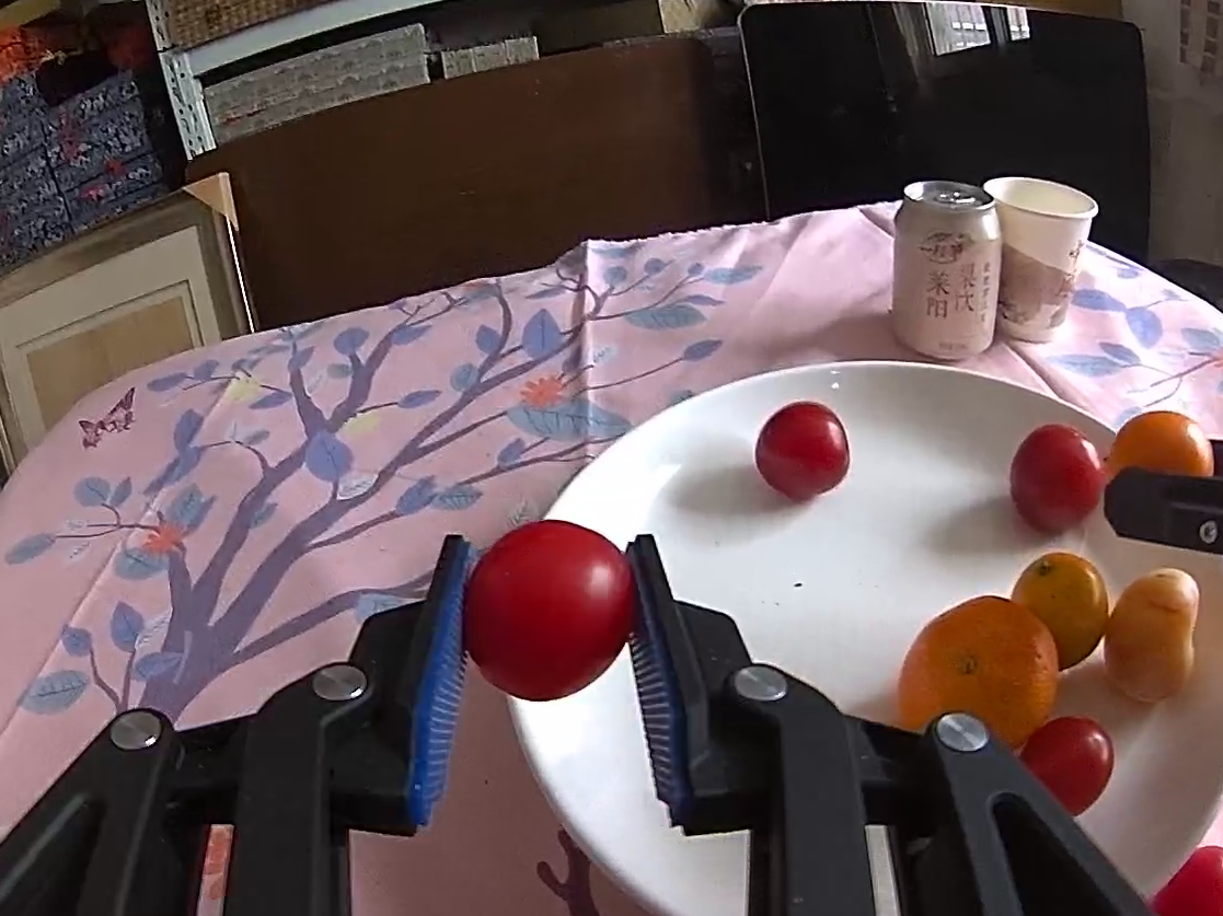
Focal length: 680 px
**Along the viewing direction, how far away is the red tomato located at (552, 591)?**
10.0 cm

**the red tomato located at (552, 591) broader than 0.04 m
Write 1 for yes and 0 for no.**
0

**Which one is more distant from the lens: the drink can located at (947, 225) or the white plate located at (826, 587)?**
The drink can

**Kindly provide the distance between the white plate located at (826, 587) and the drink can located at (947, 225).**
20.7 cm

